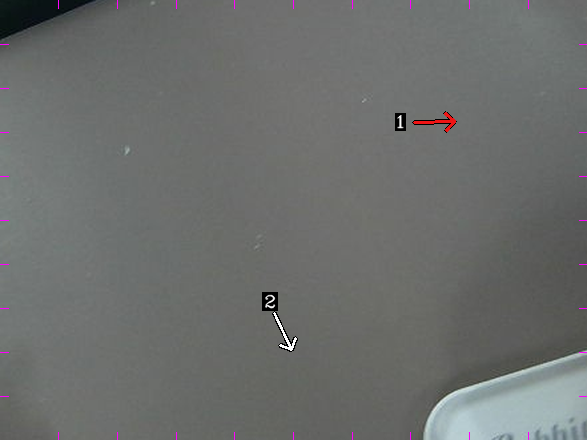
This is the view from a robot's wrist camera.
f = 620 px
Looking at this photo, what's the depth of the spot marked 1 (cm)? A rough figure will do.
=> 44
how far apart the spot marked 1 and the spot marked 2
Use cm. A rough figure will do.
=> 20
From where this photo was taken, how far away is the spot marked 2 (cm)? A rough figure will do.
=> 42
